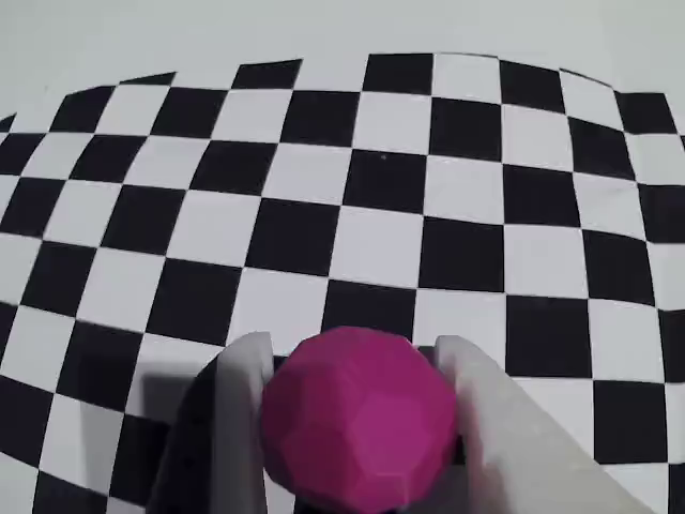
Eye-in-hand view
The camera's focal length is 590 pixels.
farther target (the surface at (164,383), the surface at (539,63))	the surface at (539,63)
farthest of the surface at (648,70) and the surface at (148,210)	the surface at (648,70)
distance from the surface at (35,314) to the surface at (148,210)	0.042 meters
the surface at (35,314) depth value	0.123 meters
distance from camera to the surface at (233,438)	0.082 meters
